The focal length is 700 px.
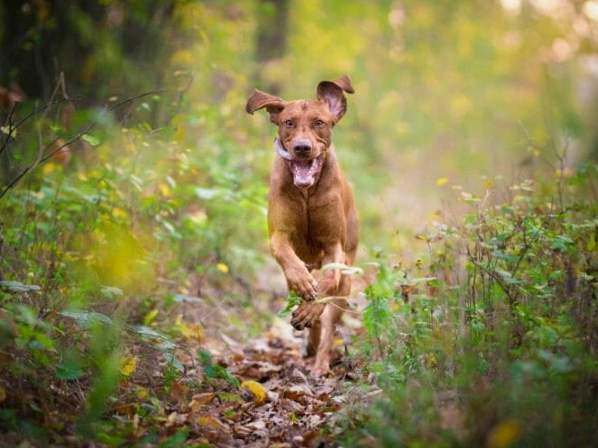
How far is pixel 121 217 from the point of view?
6.33 meters

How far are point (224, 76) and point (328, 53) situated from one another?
23.9ft

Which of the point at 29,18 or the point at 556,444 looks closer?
the point at 556,444

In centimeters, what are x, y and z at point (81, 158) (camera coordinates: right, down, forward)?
(-255, -77, 816)

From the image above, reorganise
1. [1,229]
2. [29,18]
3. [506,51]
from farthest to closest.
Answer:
[506,51] → [29,18] → [1,229]

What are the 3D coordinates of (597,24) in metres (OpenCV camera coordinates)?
(5.47, -3.65, 12.83)

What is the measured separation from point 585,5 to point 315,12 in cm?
779

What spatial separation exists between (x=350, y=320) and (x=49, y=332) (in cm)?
233

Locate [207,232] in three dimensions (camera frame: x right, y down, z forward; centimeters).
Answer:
(-99, 10, 755)

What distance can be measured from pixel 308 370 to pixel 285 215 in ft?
4.64

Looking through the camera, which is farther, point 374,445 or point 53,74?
point 53,74

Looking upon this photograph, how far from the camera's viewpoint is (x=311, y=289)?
5.28 m

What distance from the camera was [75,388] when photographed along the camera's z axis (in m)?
4.29

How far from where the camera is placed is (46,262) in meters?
5.33

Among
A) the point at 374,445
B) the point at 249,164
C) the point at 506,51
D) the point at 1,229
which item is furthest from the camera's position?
the point at 506,51

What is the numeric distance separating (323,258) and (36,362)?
2.66 m

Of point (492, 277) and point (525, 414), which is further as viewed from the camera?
point (492, 277)

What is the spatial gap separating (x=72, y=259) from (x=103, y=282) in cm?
45

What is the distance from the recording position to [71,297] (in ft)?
16.2

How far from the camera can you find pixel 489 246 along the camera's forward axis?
443 cm

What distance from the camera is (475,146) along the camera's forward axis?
18629mm

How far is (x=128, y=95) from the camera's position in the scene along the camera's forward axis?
26.2 ft

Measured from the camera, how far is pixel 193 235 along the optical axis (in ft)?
24.3
